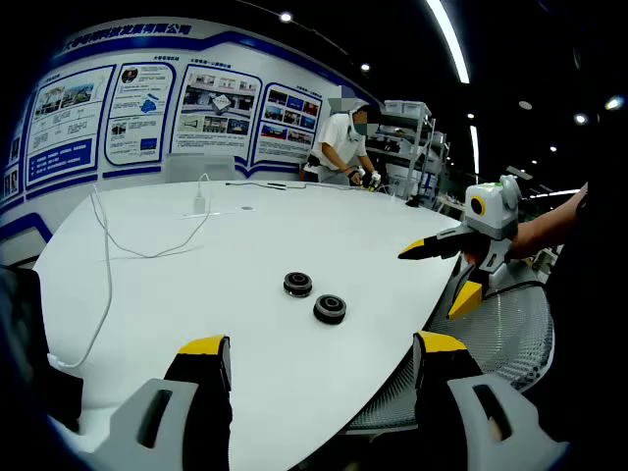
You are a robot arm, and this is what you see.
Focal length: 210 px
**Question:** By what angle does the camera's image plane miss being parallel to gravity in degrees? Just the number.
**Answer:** 21

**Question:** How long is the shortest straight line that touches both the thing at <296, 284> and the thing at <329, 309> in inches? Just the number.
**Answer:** 1.0

